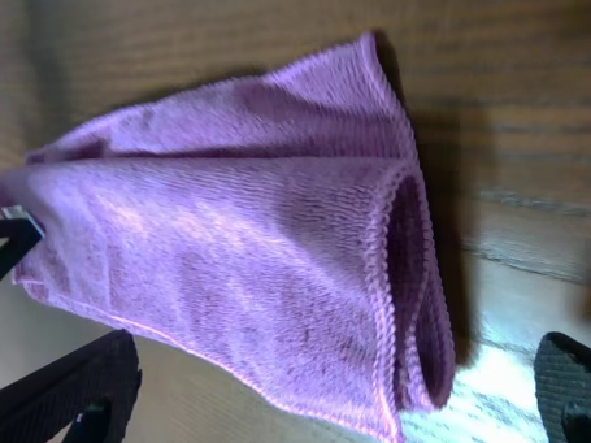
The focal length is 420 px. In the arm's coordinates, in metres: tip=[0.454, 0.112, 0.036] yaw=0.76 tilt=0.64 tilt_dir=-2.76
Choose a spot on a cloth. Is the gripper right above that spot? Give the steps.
Cloth: pixel (226, 203)
Spot straight below the gripper: (369, 334)
Error right in the image ≈ -0.053 m
Error up in the image ≈ 0.028 m
Image right, in the arm's axes = (cos(yaw), sin(yaw)) = (cos(0.76), sin(0.76)) = (0.725, 0.689)
Image up, in the arm's axes = (-sin(yaw), cos(yaw)) = (-0.689, 0.725)
Move = error right * image right + error up * image up = -0.053 * (0.725, 0.689) + 0.028 * (-0.689, 0.725) = (-0.058, -0.016) m
Target = tip + move = (0.454, 0.112) + (-0.058, -0.016) = (0.396, 0.096) m
Distance to move = sqrt((-0.058)^2 + (-0.016)^2) = 0.060 m
Lined up (within 0.02 m)? 0.060 >= 0.02, so no
